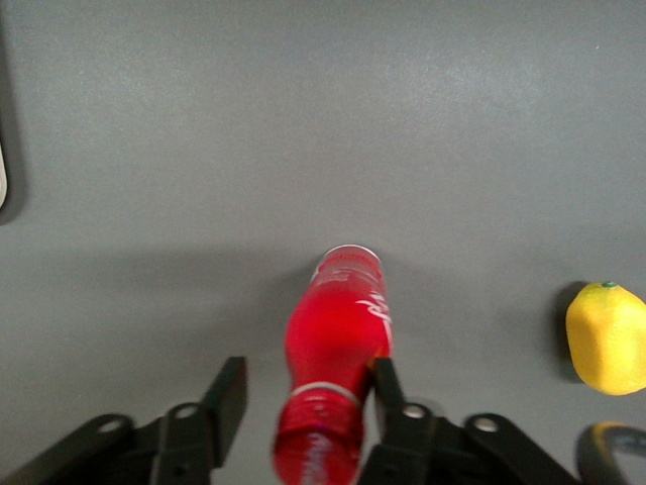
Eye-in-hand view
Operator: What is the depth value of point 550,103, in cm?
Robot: The distance from the camera to point 550,103 is 27.8 centimetres.
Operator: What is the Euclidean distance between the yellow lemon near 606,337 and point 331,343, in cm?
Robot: The actual distance between the yellow lemon near 606,337 and point 331,343 is close to 22.4 centimetres.
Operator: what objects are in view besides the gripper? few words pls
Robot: red bottle, yellow lemon, white edge of something at left, black and yellow curved thing at lower right
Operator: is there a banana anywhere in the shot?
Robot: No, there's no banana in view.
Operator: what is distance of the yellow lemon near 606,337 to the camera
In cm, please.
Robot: Relative to the camera, the yellow lemon near 606,337 sits at a depth of 26.4 centimetres.
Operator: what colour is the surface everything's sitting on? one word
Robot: gray
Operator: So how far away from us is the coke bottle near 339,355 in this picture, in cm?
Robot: The distance from the camera to the coke bottle near 339,355 is 14.3 centimetres.
